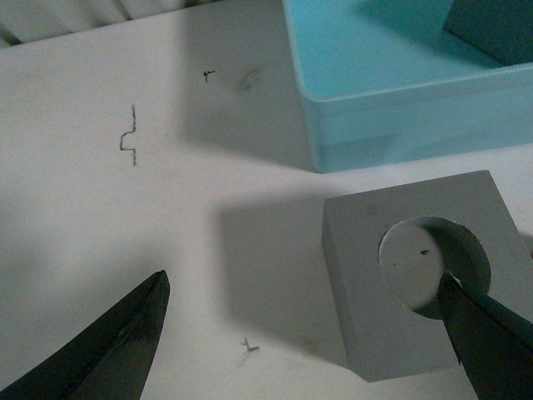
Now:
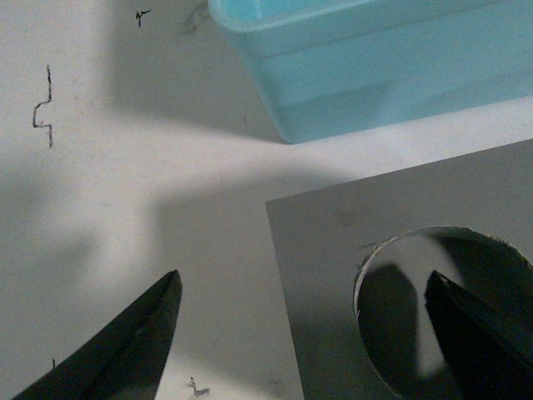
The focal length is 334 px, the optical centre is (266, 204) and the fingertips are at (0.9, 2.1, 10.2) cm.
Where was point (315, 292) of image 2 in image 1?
[355, 250]
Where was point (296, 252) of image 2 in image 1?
[342, 228]
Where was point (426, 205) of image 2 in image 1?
[420, 204]
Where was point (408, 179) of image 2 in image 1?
[409, 190]
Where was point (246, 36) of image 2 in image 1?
[318, 103]
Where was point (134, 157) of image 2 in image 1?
[201, 176]
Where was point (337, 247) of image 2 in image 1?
[368, 225]
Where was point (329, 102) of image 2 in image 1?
[355, 144]
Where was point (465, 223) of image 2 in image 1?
[442, 215]
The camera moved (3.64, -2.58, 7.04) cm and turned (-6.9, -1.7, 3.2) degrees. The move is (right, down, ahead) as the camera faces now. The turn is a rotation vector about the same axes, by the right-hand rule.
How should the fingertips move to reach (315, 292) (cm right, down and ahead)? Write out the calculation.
In image 1: (355, 250)
Lens distortion: small
With the camera's turn undone = (355, 250) rotated by (6.9, 1.7, -3.2) degrees = (366, 204)
Shift in y = 204 - 292 = -88 px
Pixels from centre = 204 - 204 = 0 px
Depth = (focal length · move down - pixels from centre · move ahead) / shift = (334 · (-2.58) - 0 · 7.04) / (-88) = (-861.72 - 0) / (-88) = -861.72 / (-88) = 9.8 cm
Right of the camera = (x - centre x) · depth / focal length = (315 - 266) · 9.8 / 334 = 1.4 cm
Down from the camera = (y - centre y) · depth / focal length = (292 - 204) · 9.8 / 334 = 2.6 cm
Offset = (right, down, depth) - fingertips = (1.4, 2.6, 9.8) - (0.9, 2.1, 10.2) = (0.5, 0.5, -0.4) cm
Is that point where the fingertips would close? yes
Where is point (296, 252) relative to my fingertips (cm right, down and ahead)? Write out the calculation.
In image 1: (342, 228)
Lens distortion: small
With the camera's turn undone = (342, 228) rotated by (6.9, 1.7, -3.2) degrees = (353, 183)
Shift in y = 183 - 252 = -69 px
Pixels from centre = 183 - 204 = -21 px
Depth = (focal length · move down - pixels from centre · move ahead) / shift = (334 · (-2.58) - (-21) · 7.04) / (-69) = (-861.72 - (-147.84)) / (-69) = -713.88 / (-69) = 10.3 cm
Right of the camera = (x - centre x) · depth / focal length = (296 - 266) · 10.3 / 334 = 0.9 cm
Down from the camera = (y - centre y) · depth / focal length = (252 - 204) · 10.3 / 334 = 1.5 cm
Offset = (right, down, depth) - fingertips = (0.9, 1.5, 10.3) - (0.9, 2.1, 10.2) = (0.0, -0.6, 0.1) cm
Is that point where the fingertips would close? yes
